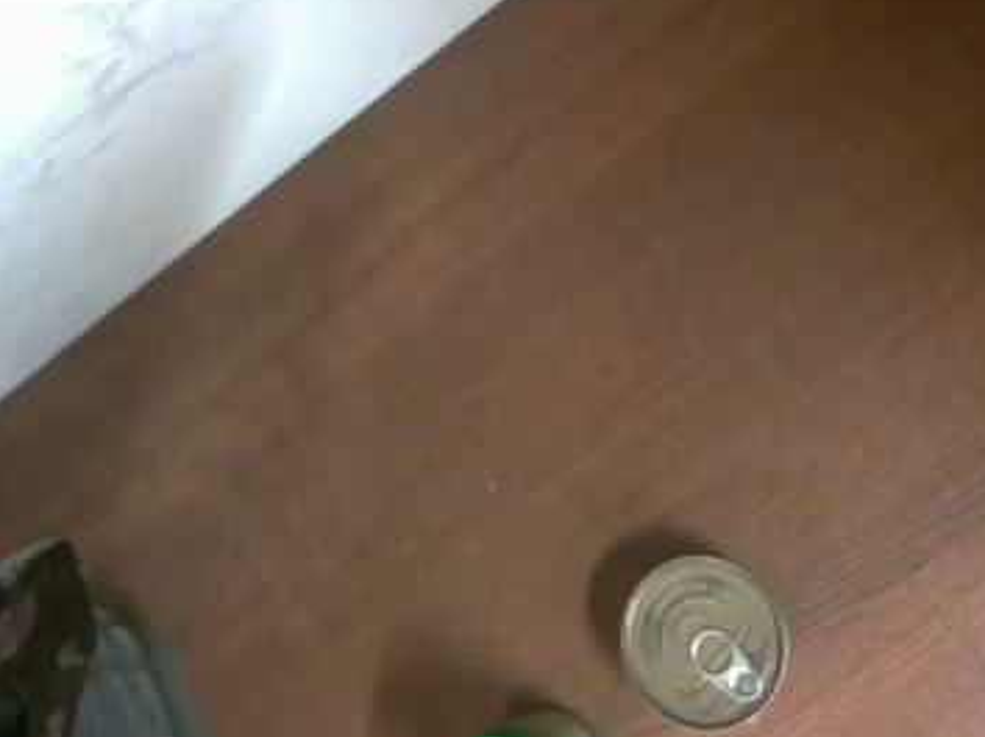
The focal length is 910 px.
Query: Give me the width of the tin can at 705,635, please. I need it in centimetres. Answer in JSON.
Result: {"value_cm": 7.5}
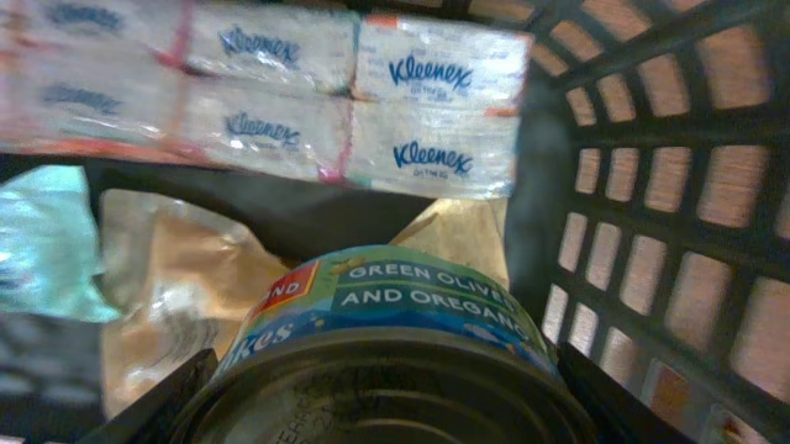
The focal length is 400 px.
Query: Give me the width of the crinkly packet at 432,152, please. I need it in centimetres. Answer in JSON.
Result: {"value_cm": 2.9}
